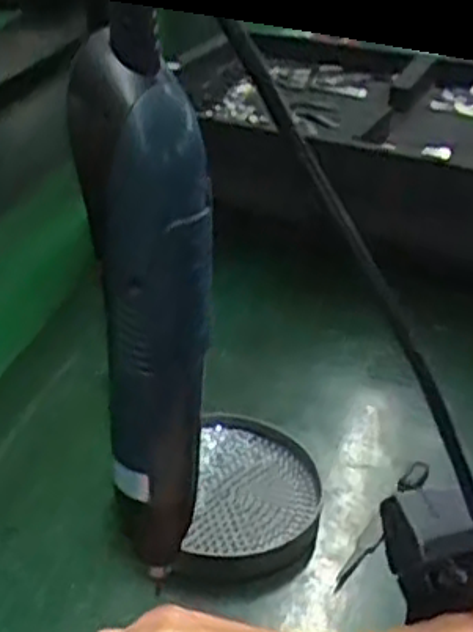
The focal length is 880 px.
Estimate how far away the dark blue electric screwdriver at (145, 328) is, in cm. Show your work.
Edges: (100, 27), (170, 563)
True size across the line of sight ~ 18.1 cm
Apparent size = sqrt((170 - 100)**2 + (563 - 27)**2) = 541 px
Depth = focal length * true size / apparent size = 880 * 18.1 / 541 = 29.4 cm
